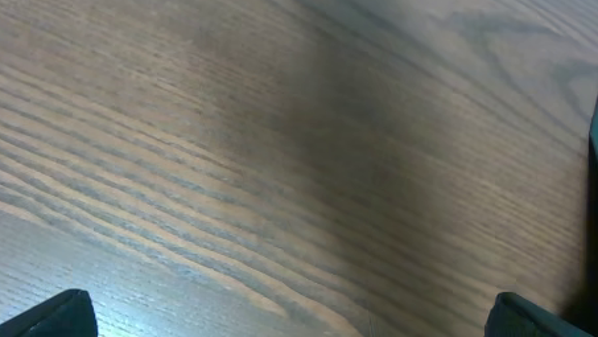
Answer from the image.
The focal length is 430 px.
Depth reading at the point at (448, 131)? No need to be exact.
13 in
Out of the point at (152, 292) and the point at (404, 29), which is closer in?
the point at (152, 292)
how far the point at (152, 292) from the point at (33, 131)
No need to be exact.
5 in
I'm wondering how far the point at (277, 29) is from the point at (404, 29). No need to be exact.
4 in
Depth comparison between the point at (277, 29) and the point at (33, 177): which is farther?
the point at (277, 29)
Guess how far the point at (284, 17) is from the lens. No need to be exact.
12 in
Tell me the distance from the viewpoint to the point at (33, 131). No need to be exact.
10 in
